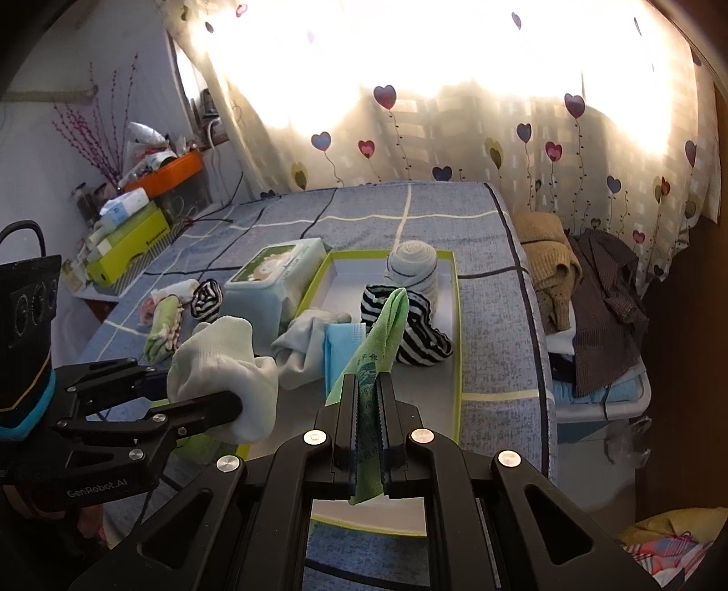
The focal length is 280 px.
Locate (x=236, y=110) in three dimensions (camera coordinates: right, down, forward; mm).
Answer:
(-322, -507, 528)

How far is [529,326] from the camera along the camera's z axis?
23.3 cm

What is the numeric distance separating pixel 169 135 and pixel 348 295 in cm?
93.9

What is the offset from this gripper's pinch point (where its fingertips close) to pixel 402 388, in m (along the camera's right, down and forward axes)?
(0.032, 0.030, 0.097)

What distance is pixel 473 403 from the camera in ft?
0.672

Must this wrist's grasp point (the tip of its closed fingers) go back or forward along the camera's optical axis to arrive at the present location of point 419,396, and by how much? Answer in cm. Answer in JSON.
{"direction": "forward", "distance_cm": 9.0}

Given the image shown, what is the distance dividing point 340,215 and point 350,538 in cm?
47.8

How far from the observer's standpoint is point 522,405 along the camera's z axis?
18.7 cm

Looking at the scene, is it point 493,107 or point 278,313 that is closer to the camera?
point 278,313

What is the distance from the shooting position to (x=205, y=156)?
714 mm

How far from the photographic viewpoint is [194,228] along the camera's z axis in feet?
2.109

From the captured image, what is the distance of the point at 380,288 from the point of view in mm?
238

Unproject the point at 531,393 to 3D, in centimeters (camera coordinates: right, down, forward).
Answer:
(13.6, 6.8, 19.0)

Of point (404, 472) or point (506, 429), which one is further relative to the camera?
point (506, 429)

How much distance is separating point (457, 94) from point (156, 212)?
869mm

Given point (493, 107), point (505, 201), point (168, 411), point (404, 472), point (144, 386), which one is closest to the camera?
point (404, 472)

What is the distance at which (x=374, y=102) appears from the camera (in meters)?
0.533

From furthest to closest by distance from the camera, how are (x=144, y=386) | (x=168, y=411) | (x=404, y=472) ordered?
1. (x=144, y=386)
2. (x=168, y=411)
3. (x=404, y=472)

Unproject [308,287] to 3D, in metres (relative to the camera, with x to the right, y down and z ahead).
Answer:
(-0.060, -0.024, 0.300)

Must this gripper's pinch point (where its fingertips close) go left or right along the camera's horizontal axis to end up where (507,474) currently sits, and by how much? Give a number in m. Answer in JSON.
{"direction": "right", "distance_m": 0.037}

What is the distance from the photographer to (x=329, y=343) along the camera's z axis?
212mm

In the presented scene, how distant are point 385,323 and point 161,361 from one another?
13.21 inches

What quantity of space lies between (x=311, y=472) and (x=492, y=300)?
0.859 ft

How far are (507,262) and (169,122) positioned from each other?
1075 millimetres

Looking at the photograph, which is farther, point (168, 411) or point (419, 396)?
point (419, 396)

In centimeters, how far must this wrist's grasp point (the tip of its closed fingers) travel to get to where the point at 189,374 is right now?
9.8

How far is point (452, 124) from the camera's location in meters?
0.497
